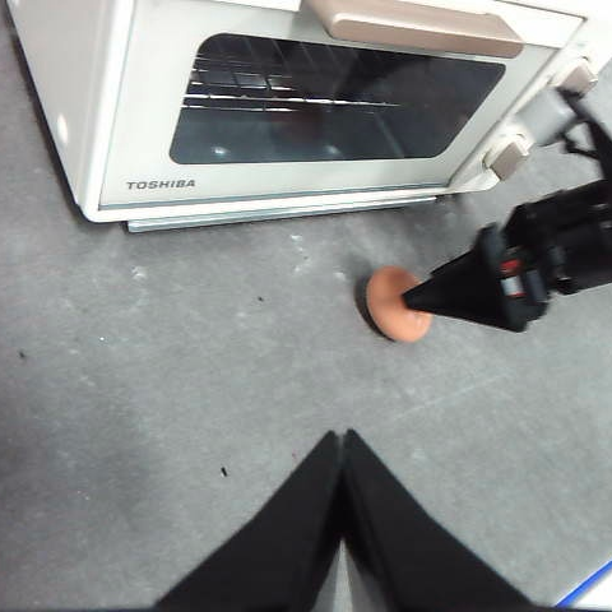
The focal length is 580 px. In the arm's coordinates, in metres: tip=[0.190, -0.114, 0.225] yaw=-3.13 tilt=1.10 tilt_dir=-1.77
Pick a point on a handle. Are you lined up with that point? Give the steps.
Handle: at (381, 22)
Going straight down, the gripper lands: below the picture
Error right in the picture ≈ 0.020 m
Error up in the picture ≈ 0.216 m
Picture right, in the arm's axes = (cos(yaw), sin(yaw)) = (cos(-3.13), sin(-3.13)) = (-1.000, -0.012)
Picture up, in the arm's axes = (-sin(yaw), cos(yaw)) = (0.012, -1.000)
Move = error right × picture right + error up × picture up = 0.020 × (-1.000, -0.012) + 0.216 × (0.012, -1.000) = (-0.017, -0.216) m
Goal = tip + move = (0.190, -0.114) + (-0.017, -0.216) = (0.173, -0.330) m
Length of the move = √((-0.017)² + (-0.216)²) = 0.217 m
Lined up (within 0.02 m)? 0.217 ≥ 0.02, so no
